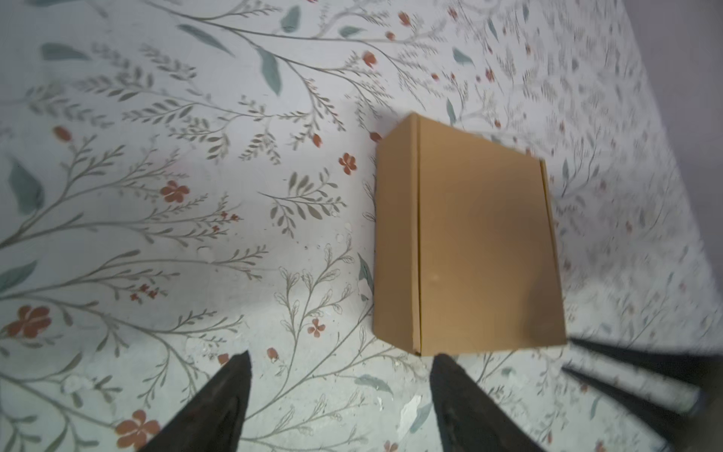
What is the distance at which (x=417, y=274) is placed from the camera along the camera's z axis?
0.161 meters

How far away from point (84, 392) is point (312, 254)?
14.1 cm

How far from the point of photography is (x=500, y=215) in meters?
0.197

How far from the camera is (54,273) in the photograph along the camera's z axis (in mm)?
136

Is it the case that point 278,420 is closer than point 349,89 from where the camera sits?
Yes

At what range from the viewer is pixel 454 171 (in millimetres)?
187

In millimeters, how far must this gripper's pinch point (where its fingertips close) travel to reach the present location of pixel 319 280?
95

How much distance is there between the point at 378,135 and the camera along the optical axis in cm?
22.8

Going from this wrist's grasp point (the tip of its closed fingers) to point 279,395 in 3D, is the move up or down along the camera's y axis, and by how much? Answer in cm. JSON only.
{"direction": "down", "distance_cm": 5.5}

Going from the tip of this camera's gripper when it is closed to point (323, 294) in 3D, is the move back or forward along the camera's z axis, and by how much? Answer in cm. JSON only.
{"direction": "forward", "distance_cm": 9.1}

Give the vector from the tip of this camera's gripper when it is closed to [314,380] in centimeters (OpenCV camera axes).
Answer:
(-2.0, 5.1, 8.0)

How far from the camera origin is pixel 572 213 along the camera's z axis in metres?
0.320

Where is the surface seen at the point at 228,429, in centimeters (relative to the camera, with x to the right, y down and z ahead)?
(-3.6, 6.1, 8.0)

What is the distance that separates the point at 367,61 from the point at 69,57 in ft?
0.695

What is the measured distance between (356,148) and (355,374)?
16.7 centimetres

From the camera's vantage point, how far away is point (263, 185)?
184mm

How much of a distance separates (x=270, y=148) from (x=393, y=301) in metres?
0.137

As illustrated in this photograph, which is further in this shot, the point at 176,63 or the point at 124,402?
the point at 176,63

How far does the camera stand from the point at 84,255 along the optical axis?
0.465 ft

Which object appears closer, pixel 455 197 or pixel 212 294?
pixel 212 294

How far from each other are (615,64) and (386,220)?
1.824 ft

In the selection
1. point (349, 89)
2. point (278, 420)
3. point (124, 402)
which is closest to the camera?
point (124, 402)

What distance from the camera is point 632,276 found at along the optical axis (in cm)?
34.8

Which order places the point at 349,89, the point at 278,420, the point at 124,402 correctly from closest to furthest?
the point at 124,402 < the point at 278,420 < the point at 349,89

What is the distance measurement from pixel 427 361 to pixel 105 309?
22.2 centimetres

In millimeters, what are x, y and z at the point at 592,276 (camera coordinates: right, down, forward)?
(309, 61, 314)

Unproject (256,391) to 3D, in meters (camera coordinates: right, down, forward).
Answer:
(-0.056, 0.100, 0.161)
